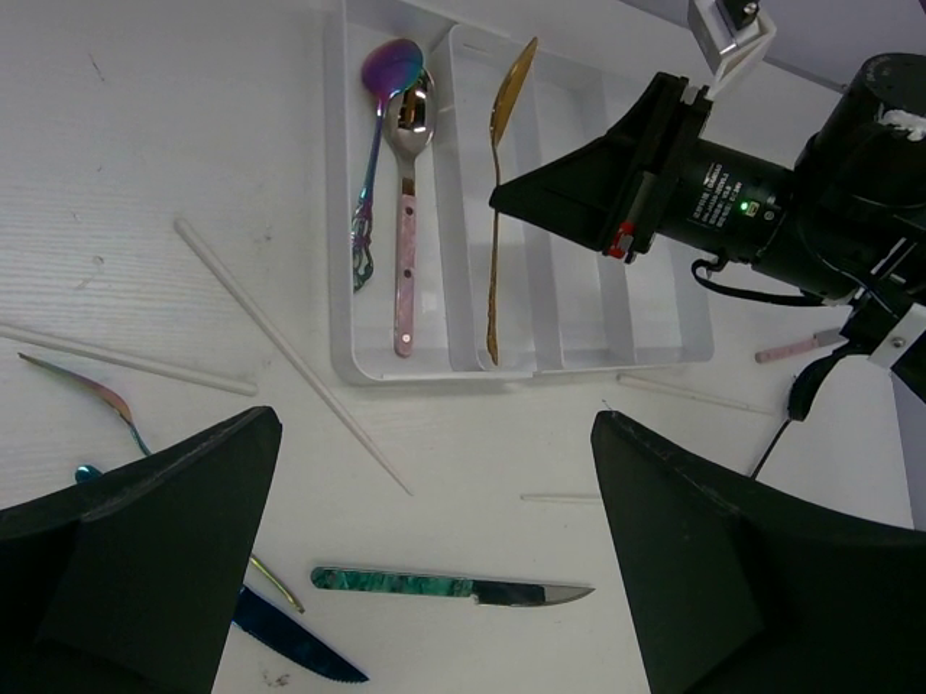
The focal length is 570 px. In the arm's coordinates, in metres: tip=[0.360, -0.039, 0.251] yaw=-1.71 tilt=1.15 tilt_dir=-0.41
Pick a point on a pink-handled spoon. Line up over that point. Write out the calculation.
Pink-handled spoon: at (407, 217)
Spot straight below the gripper: (256, 444)
Error right in the image: about 0.088 m
Error up in the image: about 0.161 m
Image right, in the arm's axes = (cos(yaw), sin(yaw)) = (cos(-1.71), sin(-1.71)) = (-0.139, -0.990)
Image up, in the arm's axes = (-sin(yaw), cos(yaw)) = (0.990, -0.139)
Move = error right * image right + error up * image up = 0.088 * (-0.139, -0.990) + 0.161 * (0.990, -0.139) = (0.147, -0.109) m
Goal = tip + move = (0.360, -0.039) + (0.147, -0.109) = (0.507, -0.148) m
Distance to move = sqrt(0.147^2 + (-0.109)^2) = 0.183 m
Lined up before moving (within 0.02 m)? 0.183 >= 0.02, so no
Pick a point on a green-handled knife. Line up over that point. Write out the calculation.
Green-handled knife: at (434, 587)
Spot straight below the gripper: (256, 444)
Error right in the image: about 0.123 m
Error up in the image: about -0.094 m
Image right, in the arm's axes = (cos(yaw), sin(yaw)) = (cos(-1.71), sin(-1.71)) = (-0.139, -0.990)
Image up, in the arm's axes = (-sin(yaw), cos(yaw)) = (0.990, -0.139)
Move = error right * image right + error up * image up = 0.123 * (-0.139, -0.990) + (-0.094) * (0.990, -0.139) = (-0.110, -0.109) m
Goal = tip + move = (0.360, -0.039) + (-0.110, -0.109) = (0.250, -0.148) m
Distance to move = sqrt((-0.110)^2 + (-0.109)^2) = 0.155 m
Lined up before moving (within 0.02 m)? 0.155 >= 0.02, so no
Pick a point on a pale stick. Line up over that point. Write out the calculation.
Pale stick: at (290, 352)
Spot straight below the gripper: (256, 444)
Error right in the image: about 0.015 m
Error up in the image: about 0.059 m
Image right, in the arm's axes = (cos(yaw), sin(yaw)) = (cos(-1.71), sin(-1.71)) = (-0.139, -0.990)
Image up, in the arm's axes = (-sin(yaw), cos(yaw)) = (0.990, -0.139)
Move = error right * image right + error up * image up = 0.015 * (-0.139, -0.990) + 0.059 * (0.990, -0.139) = (0.056, -0.023) m
Goal = tip + move = (0.360, -0.039) + (0.056, -0.023) = (0.416, -0.062) m
Distance to move = sqrt(0.056^2 + (-0.023)^2) = 0.061 m
Lined up before moving (within 0.02 m)? 0.061 >= 0.02, so no
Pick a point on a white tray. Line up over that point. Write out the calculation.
White tray: at (336, 217)
Spot straight below the gripper: (256, 444)
Error right in the image: about 0.036 m
Error up in the image: about 0.151 m
Image right, in the arm's axes = (cos(yaw), sin(yaw)) = (cos(-1.71), sin(-1.71)) = (-0.139, -0.990)
Image up, in the arm's axes = (-sin(yaw), cos(yaw)) = (0.990, -0.139)
Move = error right * image right + error up * image up = 0.036 * (-0.139, -0.990) + 0.151 * (0.990, -0.139) = (0.144, -0.057) m
Goal = tip + move = (0.360, -0.039) + (0.144, -0.057) = (0.504, -0.096) m
Distance to move = sqrt(0.144^2 + (-0.057)^2) = 0.155 m
Lined up before moving (within 0.02 m)? 0.155 >= 0.02, so no
